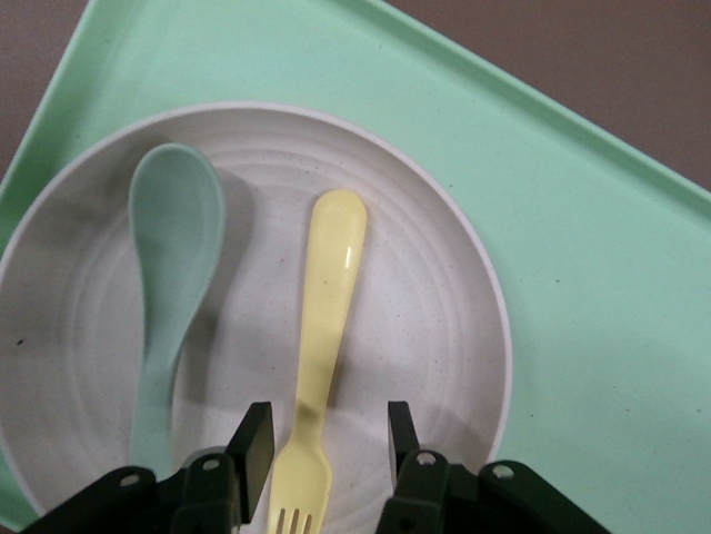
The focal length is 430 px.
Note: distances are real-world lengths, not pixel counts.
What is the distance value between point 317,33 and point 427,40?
0.148ft

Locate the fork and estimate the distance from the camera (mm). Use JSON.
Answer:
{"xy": [324, 333], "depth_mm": 173}

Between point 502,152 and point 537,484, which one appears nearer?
point 537,484

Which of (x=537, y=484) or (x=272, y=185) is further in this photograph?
(x=272, y=185)

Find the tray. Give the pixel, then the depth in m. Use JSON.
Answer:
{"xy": [600, 278], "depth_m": 0.184}

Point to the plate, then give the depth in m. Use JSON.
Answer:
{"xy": [444, 333], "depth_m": 0.179}

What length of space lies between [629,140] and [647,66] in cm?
3.2

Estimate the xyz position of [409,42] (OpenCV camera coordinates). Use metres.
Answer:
(0.021, -0.093, 0.176)

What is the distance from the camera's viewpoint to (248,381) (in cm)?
18.2

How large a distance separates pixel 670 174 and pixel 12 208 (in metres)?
0.266

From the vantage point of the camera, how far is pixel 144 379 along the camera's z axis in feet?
0.545

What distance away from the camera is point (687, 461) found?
190mm

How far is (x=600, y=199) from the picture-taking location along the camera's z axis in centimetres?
18.2

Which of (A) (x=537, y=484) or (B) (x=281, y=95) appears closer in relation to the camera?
(A) (x=537, y=484)

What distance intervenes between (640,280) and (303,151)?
0.503ft

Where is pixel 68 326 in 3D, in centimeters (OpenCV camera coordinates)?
(-11.8, 2.4, 17.4)

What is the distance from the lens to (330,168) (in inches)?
6.77

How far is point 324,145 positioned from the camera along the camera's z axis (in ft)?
0.544

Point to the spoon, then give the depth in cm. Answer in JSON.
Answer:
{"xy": [168, 267], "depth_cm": 16.5}

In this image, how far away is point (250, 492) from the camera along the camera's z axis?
0.129 m

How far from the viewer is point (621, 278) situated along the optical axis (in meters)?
0.184
